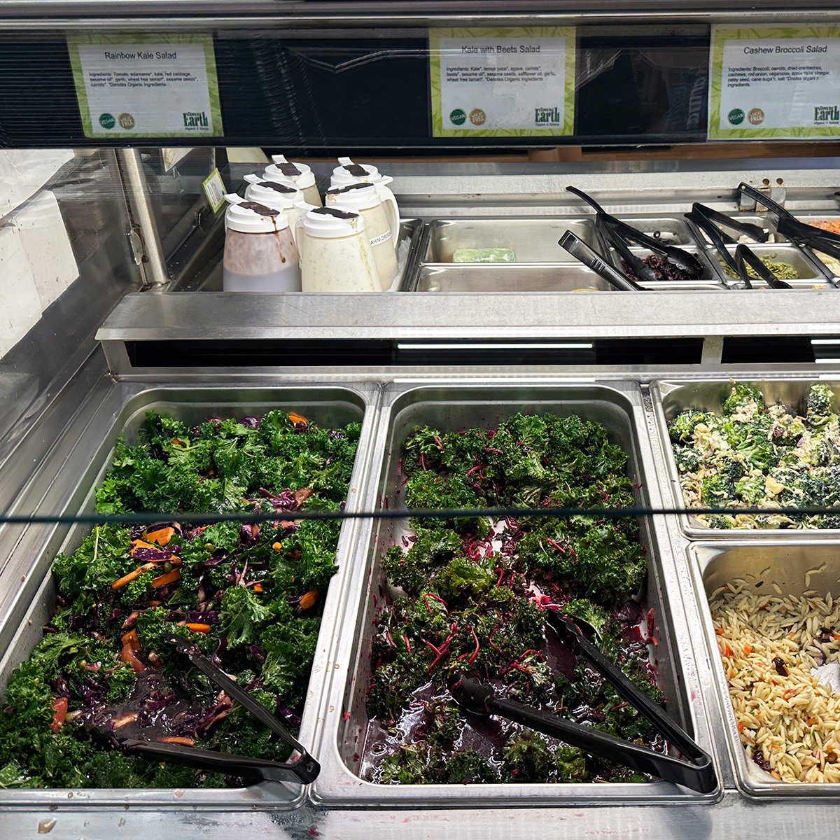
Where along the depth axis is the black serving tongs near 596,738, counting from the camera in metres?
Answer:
1.03 m
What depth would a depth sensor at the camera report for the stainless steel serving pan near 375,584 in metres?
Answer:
1.32 m
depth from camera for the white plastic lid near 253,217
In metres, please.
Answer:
1.54 m
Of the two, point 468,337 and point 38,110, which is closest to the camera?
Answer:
point 38,110
